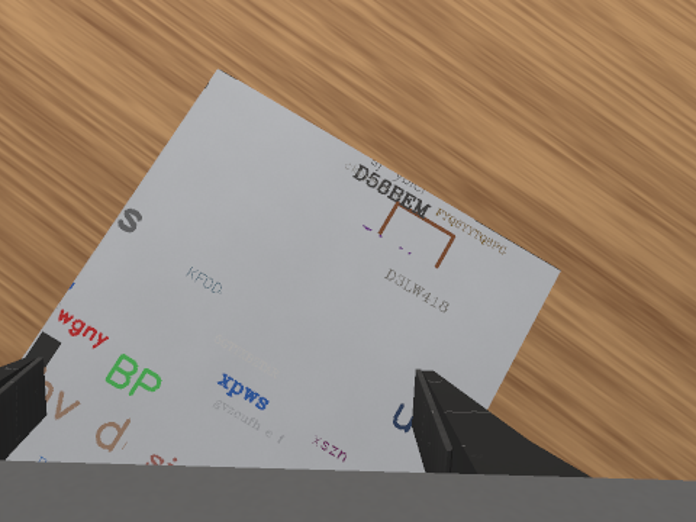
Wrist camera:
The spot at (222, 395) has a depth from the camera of 8.3 inches.
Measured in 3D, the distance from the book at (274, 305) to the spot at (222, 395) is 1.3 inches.
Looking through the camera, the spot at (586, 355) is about 10.0 inches away.
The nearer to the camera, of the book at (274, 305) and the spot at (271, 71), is the book at (274, 305).
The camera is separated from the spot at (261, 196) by 8.7 inches.
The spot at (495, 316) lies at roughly 8.8 inches from the camera.
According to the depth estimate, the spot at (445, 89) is 10.5 inches from the camera.
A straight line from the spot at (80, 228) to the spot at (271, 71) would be 3.8 inches long.
